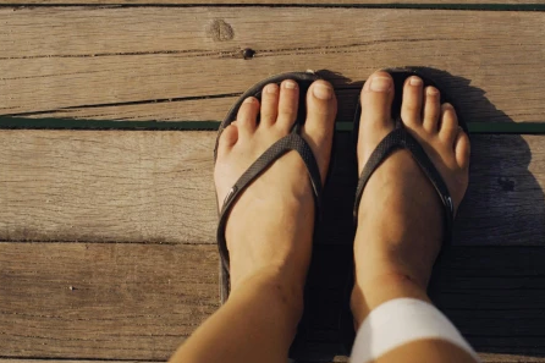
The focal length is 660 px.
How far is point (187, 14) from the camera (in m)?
0.595
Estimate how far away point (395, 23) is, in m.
0.591
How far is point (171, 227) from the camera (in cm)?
60.1
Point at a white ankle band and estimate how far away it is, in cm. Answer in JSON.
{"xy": [398, 333], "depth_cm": 45.8}
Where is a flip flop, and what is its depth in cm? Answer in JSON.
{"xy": [417, 154], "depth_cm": 59.3}
